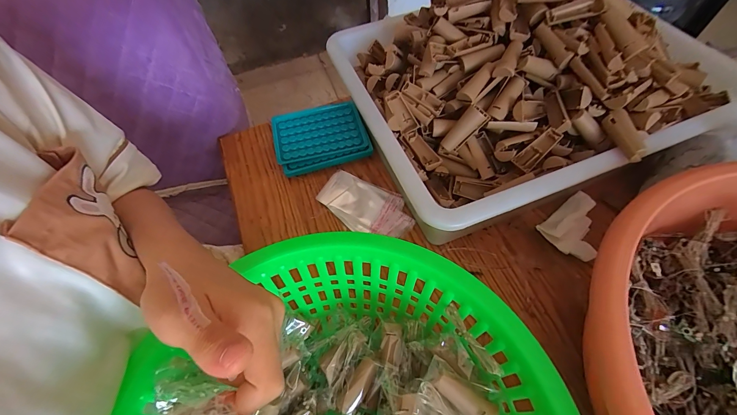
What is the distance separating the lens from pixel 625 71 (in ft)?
0.958

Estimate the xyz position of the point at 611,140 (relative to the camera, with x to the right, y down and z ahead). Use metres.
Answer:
(0.232, -0.064, 0.308)

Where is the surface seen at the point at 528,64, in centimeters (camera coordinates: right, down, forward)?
(16.0, -14.3, 32.1)

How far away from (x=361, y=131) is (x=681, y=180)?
352 millimetres

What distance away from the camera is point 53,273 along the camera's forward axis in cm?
18.9

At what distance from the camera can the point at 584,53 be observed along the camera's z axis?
302mm

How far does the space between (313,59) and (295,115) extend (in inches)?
41.45

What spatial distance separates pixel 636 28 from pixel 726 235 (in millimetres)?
217

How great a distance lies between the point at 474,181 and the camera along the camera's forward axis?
1.133 feet

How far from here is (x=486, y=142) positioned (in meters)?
0.350

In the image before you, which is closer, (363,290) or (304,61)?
(363,290)

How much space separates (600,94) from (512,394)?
0.897 ft

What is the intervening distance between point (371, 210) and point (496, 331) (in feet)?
0.730

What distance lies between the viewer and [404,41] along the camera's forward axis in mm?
390

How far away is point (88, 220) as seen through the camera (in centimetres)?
21.3

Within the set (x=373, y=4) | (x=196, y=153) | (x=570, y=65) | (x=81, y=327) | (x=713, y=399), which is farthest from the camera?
(x=373, y=4)

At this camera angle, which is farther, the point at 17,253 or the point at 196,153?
the point at 196,153

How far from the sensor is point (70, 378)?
0.192 metres

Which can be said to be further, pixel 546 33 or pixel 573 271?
pixel 573 271

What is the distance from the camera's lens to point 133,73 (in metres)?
0.413

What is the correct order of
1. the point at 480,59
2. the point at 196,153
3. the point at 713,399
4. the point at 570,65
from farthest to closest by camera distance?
the point at 196,153 > the point at 480,59 > the point at 570,65 > the point at 713,399

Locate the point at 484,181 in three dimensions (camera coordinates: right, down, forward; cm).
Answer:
(12.3, -2.8, 34.2)

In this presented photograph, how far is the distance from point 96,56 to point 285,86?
106.1 cm
